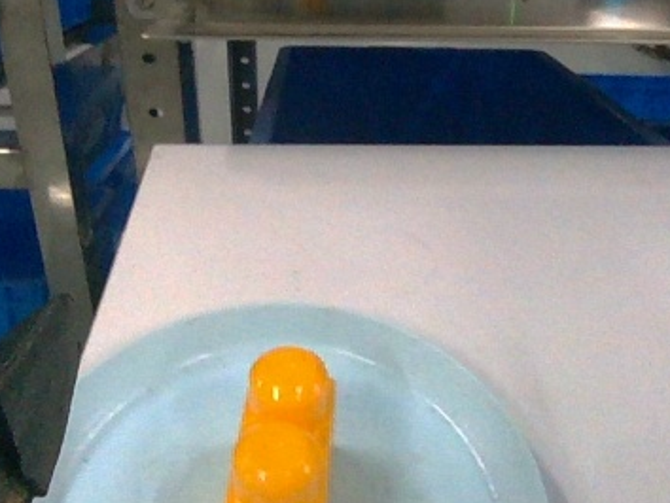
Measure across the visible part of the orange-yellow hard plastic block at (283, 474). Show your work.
Physical size: about 3.0 cm
Opposite edges: (231, 471), (329, 477)
Size in the image = sqrt((329 - 231)^2 + (477 - 471)^2) = 98 px
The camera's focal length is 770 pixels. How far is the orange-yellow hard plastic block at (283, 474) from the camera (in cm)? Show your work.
Distance = focal length * physical size / size in the image = 770 * 3.0 / 98 = 23.6 cm
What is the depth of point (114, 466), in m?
0.279
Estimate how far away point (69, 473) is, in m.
0.274
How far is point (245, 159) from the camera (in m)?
0.476
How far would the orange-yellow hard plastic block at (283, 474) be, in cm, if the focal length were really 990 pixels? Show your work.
Distance = focal length * physical size / size in the image = 990 * 3.0 / 98 = 30.3 cm
